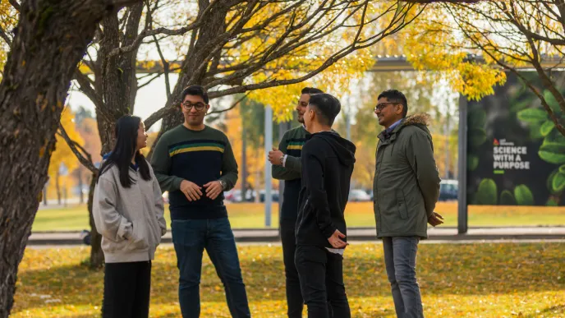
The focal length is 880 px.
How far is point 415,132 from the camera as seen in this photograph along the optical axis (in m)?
6.77

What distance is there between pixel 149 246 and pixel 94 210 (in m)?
0.46

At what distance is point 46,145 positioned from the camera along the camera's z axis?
439cm

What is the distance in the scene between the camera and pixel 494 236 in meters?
21.8

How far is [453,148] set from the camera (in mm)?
67250

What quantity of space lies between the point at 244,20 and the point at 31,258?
11803mm

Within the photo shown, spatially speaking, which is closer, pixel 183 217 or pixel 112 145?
pixel 183 217

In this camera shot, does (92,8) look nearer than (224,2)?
Yes

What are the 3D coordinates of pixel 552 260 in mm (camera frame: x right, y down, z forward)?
(4741, 1775, 15492)

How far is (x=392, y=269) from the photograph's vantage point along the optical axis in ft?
22.6

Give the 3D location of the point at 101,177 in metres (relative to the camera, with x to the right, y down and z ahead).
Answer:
(-1.25, 0.13, 6.06)

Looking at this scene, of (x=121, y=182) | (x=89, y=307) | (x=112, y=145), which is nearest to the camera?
(x=121, y=182)

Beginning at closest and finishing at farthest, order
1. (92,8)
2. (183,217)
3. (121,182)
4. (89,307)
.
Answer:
1. (92,8)
2. (121,182)
3. (183,217)
4. (89,307)

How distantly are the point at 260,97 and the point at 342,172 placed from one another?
9.35 m

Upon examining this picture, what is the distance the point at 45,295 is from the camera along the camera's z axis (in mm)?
13805

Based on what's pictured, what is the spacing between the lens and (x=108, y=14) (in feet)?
14.0

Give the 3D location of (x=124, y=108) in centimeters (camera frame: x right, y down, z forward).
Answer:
(-160, -51, 892)

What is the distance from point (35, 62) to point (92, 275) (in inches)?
456

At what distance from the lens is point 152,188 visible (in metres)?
6.30

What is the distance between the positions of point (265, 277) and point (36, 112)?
1090cm

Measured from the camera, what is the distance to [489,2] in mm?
9359

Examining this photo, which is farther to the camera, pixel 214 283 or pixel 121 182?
pixel 214 283

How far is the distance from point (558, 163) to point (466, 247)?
12.0 ft
